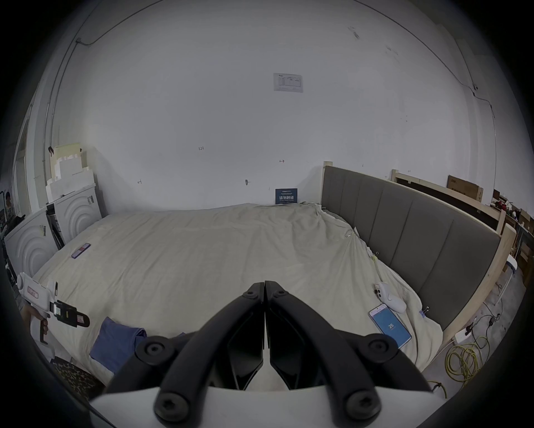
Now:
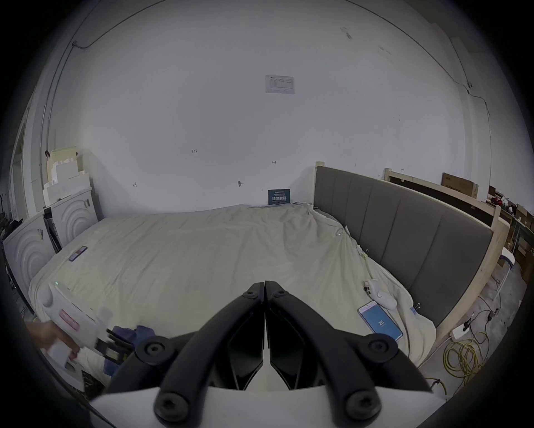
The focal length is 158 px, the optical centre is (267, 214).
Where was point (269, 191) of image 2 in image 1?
[277, 190]
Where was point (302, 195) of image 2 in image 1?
[309, 195]
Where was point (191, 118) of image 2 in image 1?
[198, 115]
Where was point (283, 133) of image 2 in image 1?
[292, 132]
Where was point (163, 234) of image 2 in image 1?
[168, 232]
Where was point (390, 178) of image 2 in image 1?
[397, 179]
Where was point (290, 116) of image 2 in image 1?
[298, 114]
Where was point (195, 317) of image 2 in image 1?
[203, 320]
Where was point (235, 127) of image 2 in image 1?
[243, 125]
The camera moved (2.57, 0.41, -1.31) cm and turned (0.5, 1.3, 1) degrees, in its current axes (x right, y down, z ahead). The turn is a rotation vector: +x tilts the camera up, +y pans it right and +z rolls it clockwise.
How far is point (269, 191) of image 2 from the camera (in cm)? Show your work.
Same point in image 1: (277, 190)
Lens distortion: small
Corrected for the turn = (277, 190) rotated by (-0.5, -1.3, -1) degrees = (273, 191)
Disparity in x = 273 - 269 = 4 px, too small to triangulate
Depth by eye: about 125.9 cm
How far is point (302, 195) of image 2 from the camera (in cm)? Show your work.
Same point in image 1: (309, 195)
Lens distortion: small
Corrected for the turn = (309, 195) rotated by (-0.5, -1.3, -1) degrees = (305, 196)
Disparity in x = 305 - 302 = 3 px, too small to triangulate
Depth by eye: about 129.9 cm
